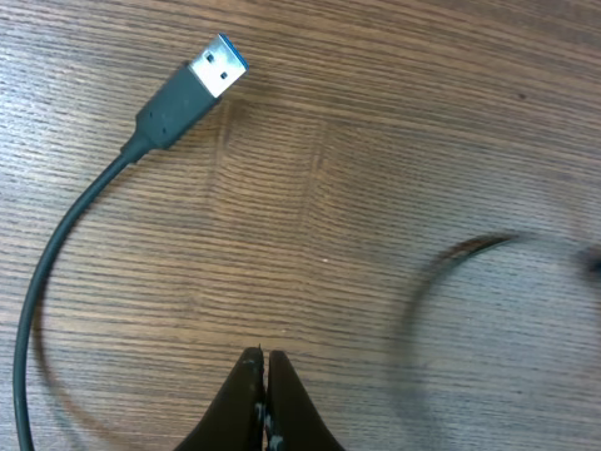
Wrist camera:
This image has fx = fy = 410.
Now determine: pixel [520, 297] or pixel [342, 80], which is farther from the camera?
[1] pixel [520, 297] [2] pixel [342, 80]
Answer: 1
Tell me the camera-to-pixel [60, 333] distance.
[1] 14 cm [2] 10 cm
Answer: 1
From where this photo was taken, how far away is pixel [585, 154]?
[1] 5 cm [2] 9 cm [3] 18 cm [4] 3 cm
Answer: 3
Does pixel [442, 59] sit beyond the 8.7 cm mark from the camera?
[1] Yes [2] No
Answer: 1
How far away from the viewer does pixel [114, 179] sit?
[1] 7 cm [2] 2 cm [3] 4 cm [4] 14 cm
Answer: 4
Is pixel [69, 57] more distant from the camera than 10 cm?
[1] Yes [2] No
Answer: 1
